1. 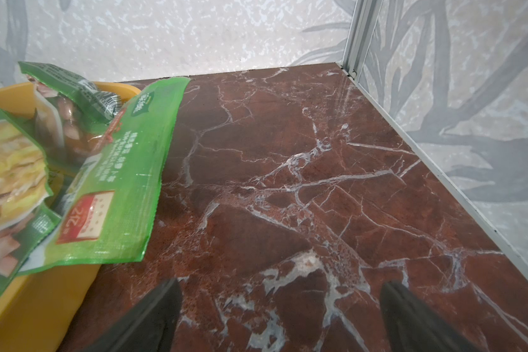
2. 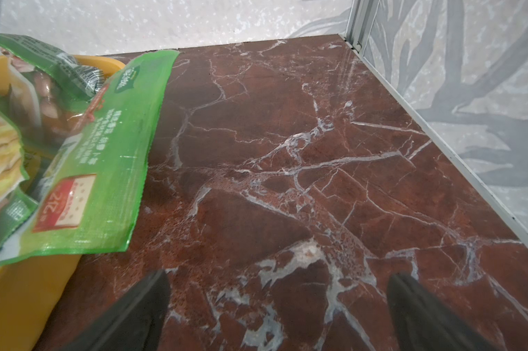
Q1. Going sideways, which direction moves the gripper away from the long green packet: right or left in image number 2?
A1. right

